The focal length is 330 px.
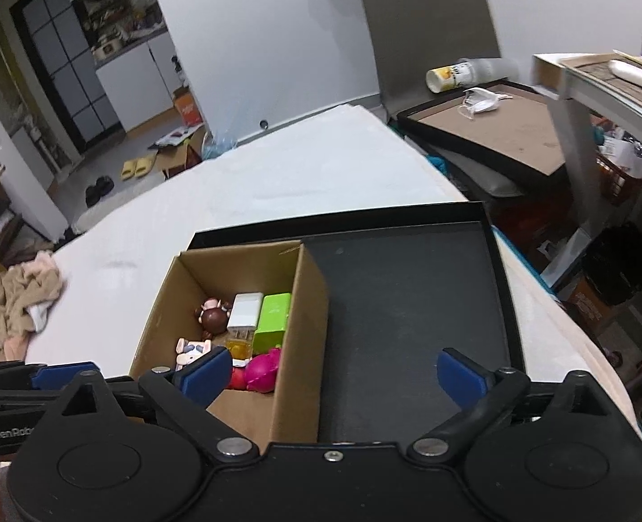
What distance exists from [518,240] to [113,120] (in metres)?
3.355

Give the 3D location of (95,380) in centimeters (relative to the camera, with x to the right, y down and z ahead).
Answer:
(-6.2, 3.2, 7.2)

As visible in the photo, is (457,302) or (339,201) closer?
(457,302)

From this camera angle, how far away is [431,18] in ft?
2.124

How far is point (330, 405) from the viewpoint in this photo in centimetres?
30.3

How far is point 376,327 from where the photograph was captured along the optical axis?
0.346 metres

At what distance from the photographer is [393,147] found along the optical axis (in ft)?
1.824

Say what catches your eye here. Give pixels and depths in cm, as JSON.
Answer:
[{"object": "brown figurine", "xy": [215, 317], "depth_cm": 35.9}, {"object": "green block", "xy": [273, 317], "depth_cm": 31.3}, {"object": "white charger", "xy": [245, 310], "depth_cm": 36.4}, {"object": "black tray", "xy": [410, 297], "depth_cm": 35.8}, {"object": "magenta toy", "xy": [263, 369], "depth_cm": 29.4}, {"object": "cardboard box", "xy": [300, 333], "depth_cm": 27.0}]

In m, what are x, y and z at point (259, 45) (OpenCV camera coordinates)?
(-0.286, -0.979, 1.280)

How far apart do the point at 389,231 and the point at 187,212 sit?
0.376 metres

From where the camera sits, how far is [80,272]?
0.575 meters

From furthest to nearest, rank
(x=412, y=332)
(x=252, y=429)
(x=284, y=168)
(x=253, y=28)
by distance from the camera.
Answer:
(x=253, y=28)
(x=284, y=168)
(x=412, y=332)
(x=252, y=429)

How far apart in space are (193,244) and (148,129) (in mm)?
2453

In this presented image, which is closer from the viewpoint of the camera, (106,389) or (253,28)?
(106,389)

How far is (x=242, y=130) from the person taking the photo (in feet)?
5.101

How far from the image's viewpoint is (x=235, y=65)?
1.315 metres

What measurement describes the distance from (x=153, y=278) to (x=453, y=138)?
0.557 metres

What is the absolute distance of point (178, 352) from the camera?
31.8 centimetres
